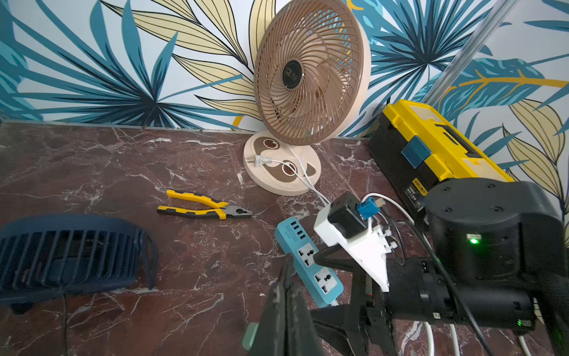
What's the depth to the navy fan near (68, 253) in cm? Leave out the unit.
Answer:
19.9
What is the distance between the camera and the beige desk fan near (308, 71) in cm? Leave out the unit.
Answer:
34.6
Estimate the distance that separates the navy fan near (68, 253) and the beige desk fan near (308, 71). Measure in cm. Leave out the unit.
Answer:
38.5
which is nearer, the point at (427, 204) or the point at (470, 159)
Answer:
point at (427, 204)
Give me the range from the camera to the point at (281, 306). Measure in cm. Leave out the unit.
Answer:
7.6
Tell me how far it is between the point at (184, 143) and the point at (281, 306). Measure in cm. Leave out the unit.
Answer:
51.6
